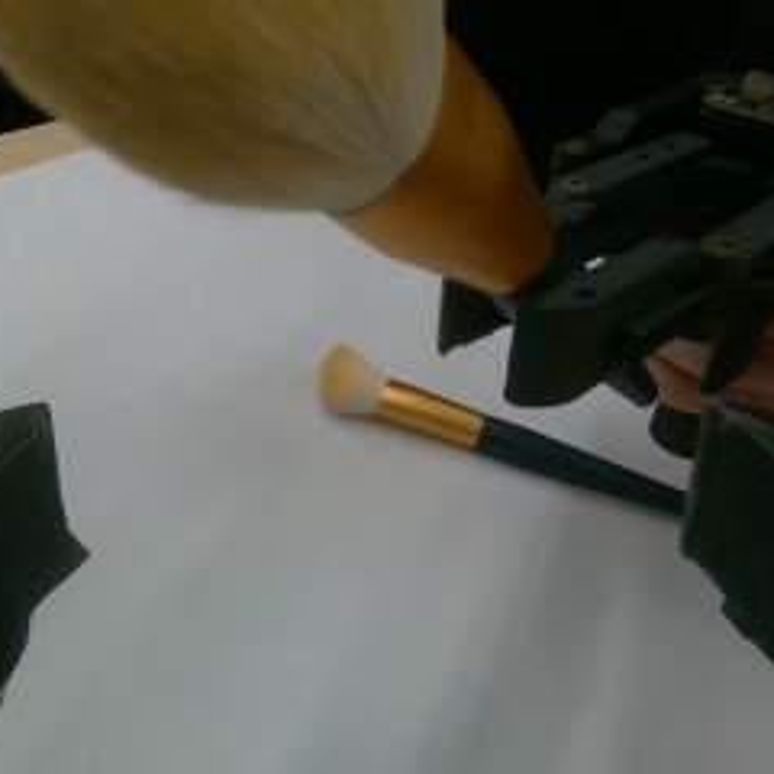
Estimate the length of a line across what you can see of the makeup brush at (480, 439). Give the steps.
True span ≈ 13.9 cm
Edge pixels: (320, 370), (610, 496)
Apparent span = sqrt((610 - 320)^2 + (496 - 370)^2) = 316 px
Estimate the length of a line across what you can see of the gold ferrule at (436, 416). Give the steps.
True span ≈ 4.5 cm
Edge pixels: (383, 397), (480, 433)
Apparent span = sqrt((480 - 383)^2 + (433 - 397)^2) = 103 px
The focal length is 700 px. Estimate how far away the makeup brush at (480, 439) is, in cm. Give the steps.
Distance from the camera = focal length * true span / apparent span = 700 * 13.9 / 316 = 30.8 cm
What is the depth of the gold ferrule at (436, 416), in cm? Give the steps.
Distance from the camera = focal length * true span / apparent span = 700 * 4.5 / 103 = 30.6 cm
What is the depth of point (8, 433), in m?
0.082
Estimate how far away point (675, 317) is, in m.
0.130
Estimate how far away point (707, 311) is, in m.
0.134
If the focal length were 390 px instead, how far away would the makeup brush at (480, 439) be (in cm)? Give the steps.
Distance from the camera = focal length * true span / apparent span = 390 * 13.9 / 316 = 17.2 cm
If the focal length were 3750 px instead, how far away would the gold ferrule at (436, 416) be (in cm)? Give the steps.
Distance from the camera = focal length * true span / apparent span = 3750 * 4.5 / 103 = 163.8 cm
